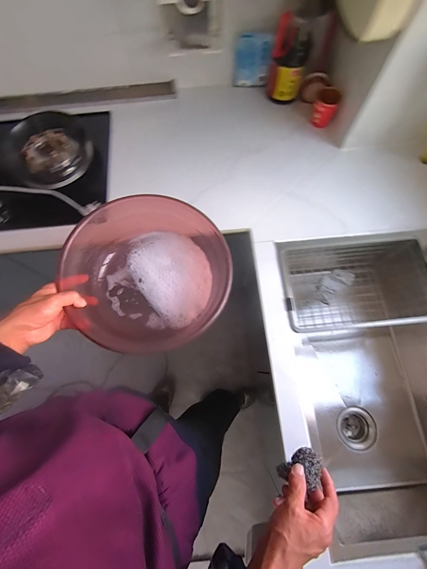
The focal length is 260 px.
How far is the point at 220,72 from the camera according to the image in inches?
33.67

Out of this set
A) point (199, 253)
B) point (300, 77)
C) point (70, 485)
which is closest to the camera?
point (70, 485)

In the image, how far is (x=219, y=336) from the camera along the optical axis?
1.420 metres

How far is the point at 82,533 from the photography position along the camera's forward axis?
0.724 ft

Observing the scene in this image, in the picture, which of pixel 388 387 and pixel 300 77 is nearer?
pixel 300 77

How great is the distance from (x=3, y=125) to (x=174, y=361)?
117.1cm

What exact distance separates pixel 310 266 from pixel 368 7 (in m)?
0.554

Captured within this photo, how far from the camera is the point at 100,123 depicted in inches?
35.20

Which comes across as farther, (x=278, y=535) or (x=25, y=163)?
(x=25, y=163)

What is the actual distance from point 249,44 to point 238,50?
0.112 ft

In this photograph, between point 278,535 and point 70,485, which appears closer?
point 70,485

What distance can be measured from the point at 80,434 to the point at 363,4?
879mm

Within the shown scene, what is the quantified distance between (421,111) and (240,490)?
155.1 centimetres

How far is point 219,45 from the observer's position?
31.24 inches

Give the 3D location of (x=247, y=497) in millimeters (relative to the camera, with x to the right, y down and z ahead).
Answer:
(151, 945, 1167)

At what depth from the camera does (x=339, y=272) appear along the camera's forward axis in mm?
781

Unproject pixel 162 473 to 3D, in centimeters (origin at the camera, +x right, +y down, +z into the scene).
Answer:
(-7.5, 27.9, 38.7)

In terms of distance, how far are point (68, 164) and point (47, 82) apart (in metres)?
0.379

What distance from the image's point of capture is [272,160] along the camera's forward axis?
795 mm

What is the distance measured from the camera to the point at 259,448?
129.2cm

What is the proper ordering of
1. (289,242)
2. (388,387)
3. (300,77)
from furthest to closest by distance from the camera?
1. (388,387)
2. (300,77)
3. (289,242)

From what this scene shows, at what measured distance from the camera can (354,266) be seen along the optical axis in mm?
815

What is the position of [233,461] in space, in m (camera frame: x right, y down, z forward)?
(0.101, 0.871, 1.296)
